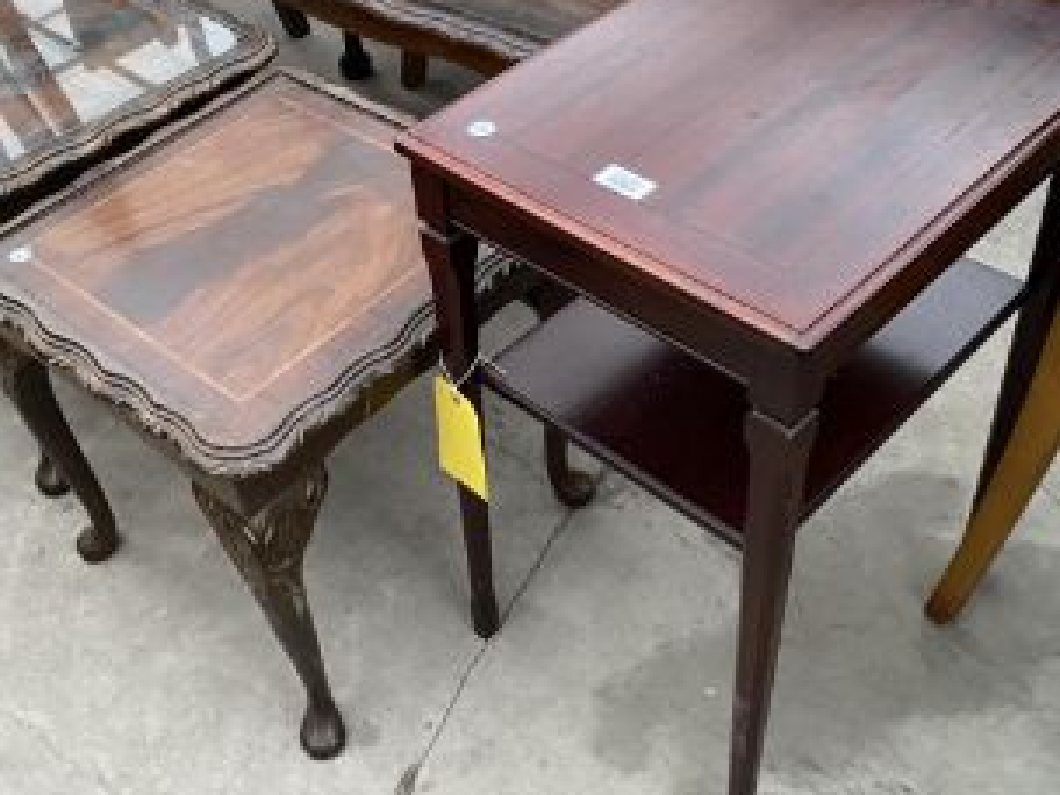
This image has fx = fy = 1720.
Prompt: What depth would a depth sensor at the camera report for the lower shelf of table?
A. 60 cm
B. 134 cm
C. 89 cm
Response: B

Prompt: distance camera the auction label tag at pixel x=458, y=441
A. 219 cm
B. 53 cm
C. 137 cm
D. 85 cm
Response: C

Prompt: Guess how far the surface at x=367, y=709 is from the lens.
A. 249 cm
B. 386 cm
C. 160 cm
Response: C

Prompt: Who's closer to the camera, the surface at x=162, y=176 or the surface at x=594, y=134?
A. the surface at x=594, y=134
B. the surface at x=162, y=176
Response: A

